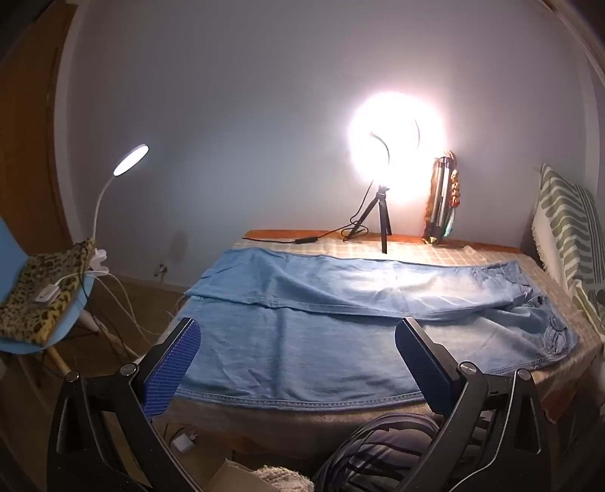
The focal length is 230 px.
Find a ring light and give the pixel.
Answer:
[397,151]

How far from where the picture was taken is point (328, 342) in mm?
358

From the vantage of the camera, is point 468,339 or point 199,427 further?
point 468,339

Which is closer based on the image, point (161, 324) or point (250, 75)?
point (250, 75)

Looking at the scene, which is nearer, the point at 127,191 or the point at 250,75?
the point at 250,75

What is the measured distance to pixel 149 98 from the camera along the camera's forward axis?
0.63m

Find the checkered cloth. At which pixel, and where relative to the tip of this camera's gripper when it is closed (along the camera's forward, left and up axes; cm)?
(434,251), offset (53.3, -42.7, 4.2)

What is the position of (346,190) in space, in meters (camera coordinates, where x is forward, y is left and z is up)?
(0.730, -0.148, 0.203)

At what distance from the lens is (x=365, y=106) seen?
59.6 centimetres

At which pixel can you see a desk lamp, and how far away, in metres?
(130, 159), 0.385 metres

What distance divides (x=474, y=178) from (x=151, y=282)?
4.946 feet

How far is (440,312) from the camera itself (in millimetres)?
384

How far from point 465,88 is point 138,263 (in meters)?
1.61

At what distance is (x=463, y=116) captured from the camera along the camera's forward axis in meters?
0.55

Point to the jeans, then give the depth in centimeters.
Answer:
[302, 352], 34.3 centimeters

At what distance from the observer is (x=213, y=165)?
74.1 cm

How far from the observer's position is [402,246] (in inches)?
27.34

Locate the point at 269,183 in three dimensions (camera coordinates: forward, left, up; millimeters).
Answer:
(752, 102, 231)

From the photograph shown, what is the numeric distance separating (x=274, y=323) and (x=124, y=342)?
2.545ft

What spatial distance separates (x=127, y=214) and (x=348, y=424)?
3.790ft

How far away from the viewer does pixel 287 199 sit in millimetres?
771
